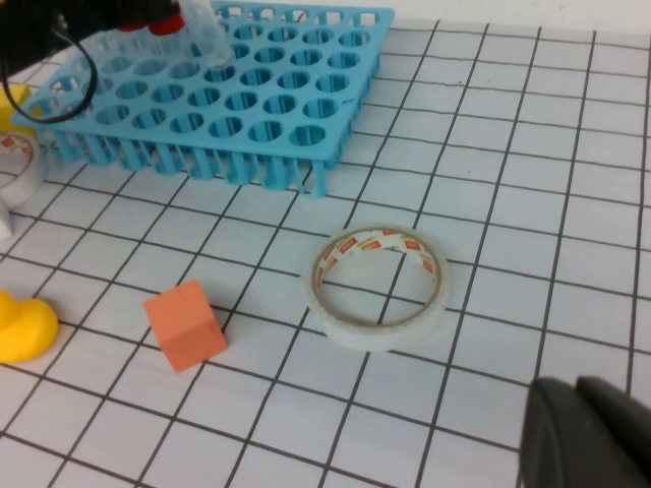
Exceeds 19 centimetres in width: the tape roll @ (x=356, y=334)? No.
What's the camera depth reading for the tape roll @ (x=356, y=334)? Roughly 37.1 centimetres.
